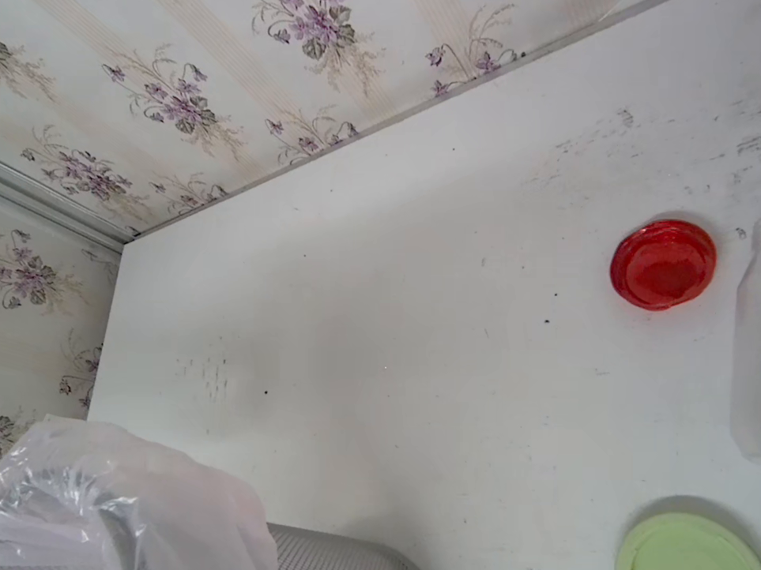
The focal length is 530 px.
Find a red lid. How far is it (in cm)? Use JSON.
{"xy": [668, 257], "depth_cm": 37.7}
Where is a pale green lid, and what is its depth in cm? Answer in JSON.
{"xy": [683, 556], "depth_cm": 32.1}
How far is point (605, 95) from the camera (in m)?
0.452
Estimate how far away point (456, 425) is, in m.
0.436
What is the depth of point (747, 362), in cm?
32.1
